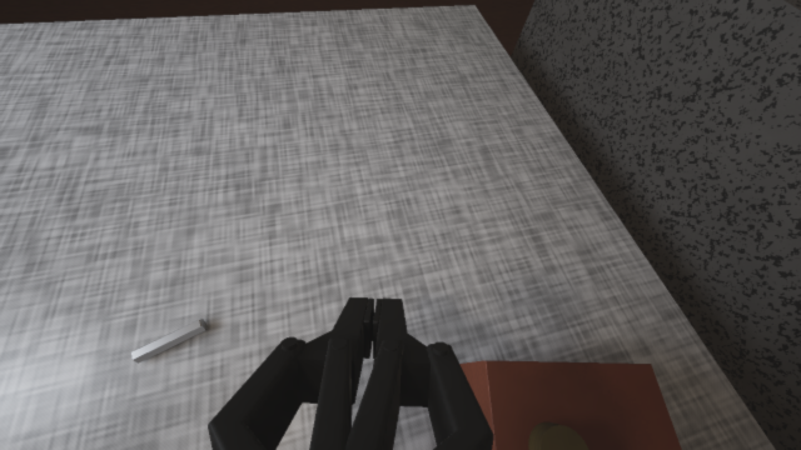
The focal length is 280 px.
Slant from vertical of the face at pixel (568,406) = 90 deg
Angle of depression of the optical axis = 62 deg
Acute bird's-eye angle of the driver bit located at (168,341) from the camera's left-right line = 30 deg
